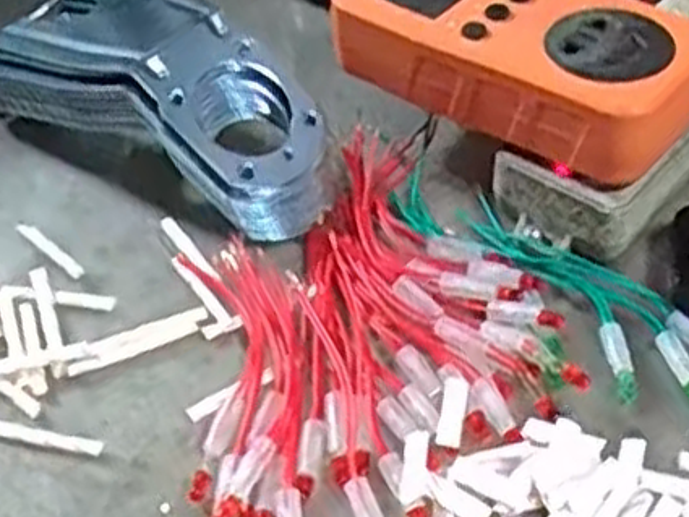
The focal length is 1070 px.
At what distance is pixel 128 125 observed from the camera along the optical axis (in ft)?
1.281

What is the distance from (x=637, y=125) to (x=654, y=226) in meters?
0.056

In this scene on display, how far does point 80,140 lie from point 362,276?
0.127m

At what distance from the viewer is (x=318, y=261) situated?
1.218ft

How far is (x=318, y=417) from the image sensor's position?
1.079 ft

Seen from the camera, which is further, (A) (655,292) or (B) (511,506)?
(A) (655,292)

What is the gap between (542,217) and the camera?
0.367 metres

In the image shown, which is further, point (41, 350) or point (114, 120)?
point (114, 120)

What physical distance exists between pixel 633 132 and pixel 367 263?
99mm

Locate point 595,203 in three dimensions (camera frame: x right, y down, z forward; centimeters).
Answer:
(8.3, -1.8, 34.9)

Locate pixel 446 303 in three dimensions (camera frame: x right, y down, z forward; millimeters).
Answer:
(33, 15, 350)

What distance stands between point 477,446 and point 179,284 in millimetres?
119

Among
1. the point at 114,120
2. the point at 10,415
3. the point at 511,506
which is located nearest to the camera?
the point at 511,506

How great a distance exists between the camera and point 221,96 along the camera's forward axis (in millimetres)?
379

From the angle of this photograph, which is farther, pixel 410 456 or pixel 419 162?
pixel 419 162

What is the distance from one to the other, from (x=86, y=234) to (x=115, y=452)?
0.095 metres

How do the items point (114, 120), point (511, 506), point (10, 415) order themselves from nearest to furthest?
point (511, 506) → point (10, 415) → point (114, 120)

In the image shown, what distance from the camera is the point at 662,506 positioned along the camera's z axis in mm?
303

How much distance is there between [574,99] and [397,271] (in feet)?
0.270

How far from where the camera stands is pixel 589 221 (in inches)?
13.96

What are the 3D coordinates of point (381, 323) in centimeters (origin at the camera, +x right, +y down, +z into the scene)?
(1.2, 2.1, 35.1)

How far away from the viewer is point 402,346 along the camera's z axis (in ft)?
1.126

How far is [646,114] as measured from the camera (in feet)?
1.083
